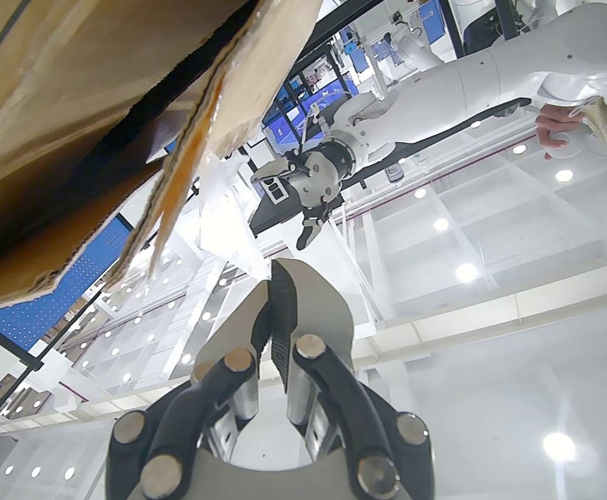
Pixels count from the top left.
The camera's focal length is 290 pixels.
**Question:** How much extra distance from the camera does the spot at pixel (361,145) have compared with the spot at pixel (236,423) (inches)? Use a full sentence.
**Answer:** Seen from the camera, the spot at pixel (361,145) lies further off than the spot at pixel (236,423) by about 15.1 in.

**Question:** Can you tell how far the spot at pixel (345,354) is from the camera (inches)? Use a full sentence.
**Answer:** The estimated depth of the spot at pixel (345,354) from the camera is 3.3 in.

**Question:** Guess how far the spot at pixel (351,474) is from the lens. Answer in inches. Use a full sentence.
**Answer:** Along the camera's viewing axis, the spot at pixel (351,474) is 2.1 in out.

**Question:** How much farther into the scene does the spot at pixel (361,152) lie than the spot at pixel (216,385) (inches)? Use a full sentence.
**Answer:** Behind the spot at pixel (216,385), at a greater camera distance, sits the spot at pixel (361,152), by 15.4 in.

